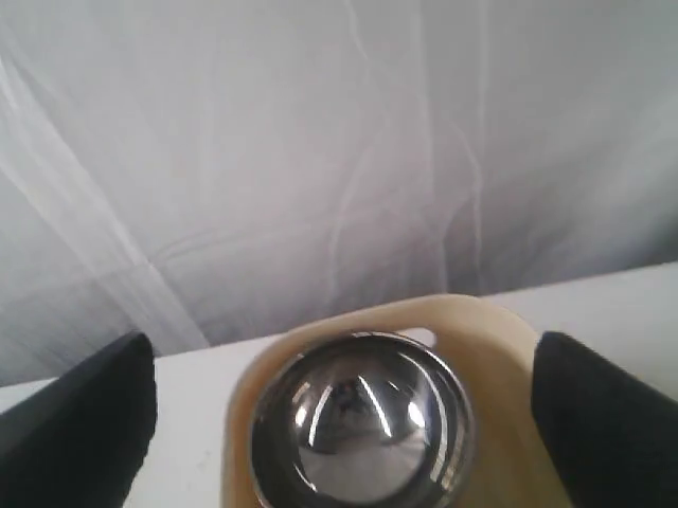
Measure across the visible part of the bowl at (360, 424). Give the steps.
Physical size ≈ 11.7 cm
Opposite edges: (254, 420), (471, 420)
Size in the image = 471 - 254 = 217 px
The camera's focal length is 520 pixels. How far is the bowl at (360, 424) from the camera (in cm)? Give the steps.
Distance from the camera = focal length × physical size / size in the image = 520 × 11.7 / 217 = 28.0 cm
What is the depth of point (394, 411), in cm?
29.8
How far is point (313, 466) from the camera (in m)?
0.28
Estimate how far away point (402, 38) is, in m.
0.36
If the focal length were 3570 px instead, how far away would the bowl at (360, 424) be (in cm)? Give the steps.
Distance from the camera = focal length × physical size / size in the image = 3570 × 11.7 / 217 = 192.5 cm
